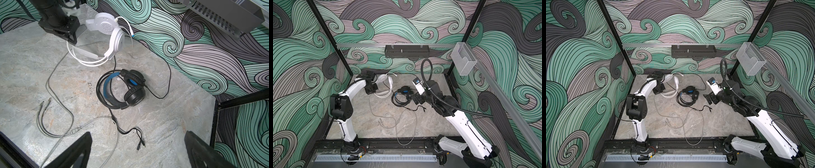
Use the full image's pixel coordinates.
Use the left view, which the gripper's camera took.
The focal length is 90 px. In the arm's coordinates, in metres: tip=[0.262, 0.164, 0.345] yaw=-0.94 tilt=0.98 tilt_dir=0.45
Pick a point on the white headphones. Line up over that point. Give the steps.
White headphones: at (115, 38)
Where the gripper would land: (115, 137)
Gap right in the picture ≈ -0.044 m
Gap up in the picture ≈ 0.292 m
Picture right, in the arm's axes = (cos(yaw), sin(yaw)) = (cos(-0.94), sin(-0.94)) = (0.590, -0.808)
Picture up, in the arm's axes = (-sin(yaw), cos(yaw)) = (0.808, 0.590)
Move = gap right × picture right + gap up × picture up = -0.044 × (0.590, -0.808) + 0.292 × (0.808, 0.590) = (0.210, 0.208) m
New position = tip + move = (0.262, 0.164) + (0.210, 0.208) = (0.472, 0.372) m
Distance to move = √(0.210² + 0.208²) = 0.296 m
Lined up already (within 0.02 m)? 0.296 ≥ 0.02, so no
